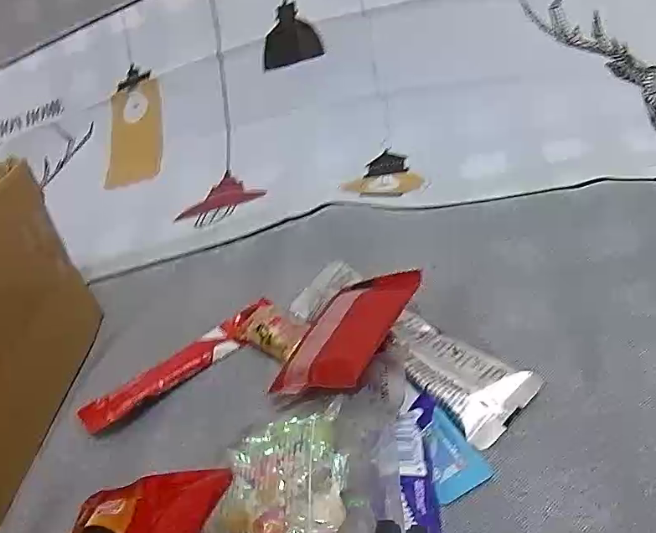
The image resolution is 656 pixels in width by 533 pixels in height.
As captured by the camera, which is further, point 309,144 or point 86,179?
point 86,179

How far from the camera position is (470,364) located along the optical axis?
27.1 centimetres

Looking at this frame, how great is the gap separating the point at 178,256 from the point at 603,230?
291mm

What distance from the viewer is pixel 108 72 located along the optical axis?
57.9 centimetres

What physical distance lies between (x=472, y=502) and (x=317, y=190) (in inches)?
11.68

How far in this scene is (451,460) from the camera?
23.1cm

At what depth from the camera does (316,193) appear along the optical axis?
18.09 inches

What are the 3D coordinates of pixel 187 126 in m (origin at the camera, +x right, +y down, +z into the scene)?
(-0.128, -0.129, 0.550)

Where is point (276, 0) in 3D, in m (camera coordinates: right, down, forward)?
(-0.051, -0.241, 0.527)

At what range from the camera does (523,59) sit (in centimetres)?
46.8

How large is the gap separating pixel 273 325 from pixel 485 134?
23.4 cm

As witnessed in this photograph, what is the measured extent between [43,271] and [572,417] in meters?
0.31

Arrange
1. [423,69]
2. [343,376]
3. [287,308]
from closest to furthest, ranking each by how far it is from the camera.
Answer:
[343,376] → [287,308] → [423,69]

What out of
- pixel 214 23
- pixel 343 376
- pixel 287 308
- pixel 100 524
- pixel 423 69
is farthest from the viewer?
pixel 214 23

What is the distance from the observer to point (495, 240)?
0.35m

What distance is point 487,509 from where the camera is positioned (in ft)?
0.69

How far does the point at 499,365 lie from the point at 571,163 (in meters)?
0.21

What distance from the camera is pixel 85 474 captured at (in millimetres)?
290

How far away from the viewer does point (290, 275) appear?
15.01 inches

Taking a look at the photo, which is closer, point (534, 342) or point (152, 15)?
point (534, 342)

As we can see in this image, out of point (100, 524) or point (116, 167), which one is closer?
point (100, 524)

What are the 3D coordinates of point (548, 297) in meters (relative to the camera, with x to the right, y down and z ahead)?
(0.110, 0.014, 0.300)

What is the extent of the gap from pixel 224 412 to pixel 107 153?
0.37m
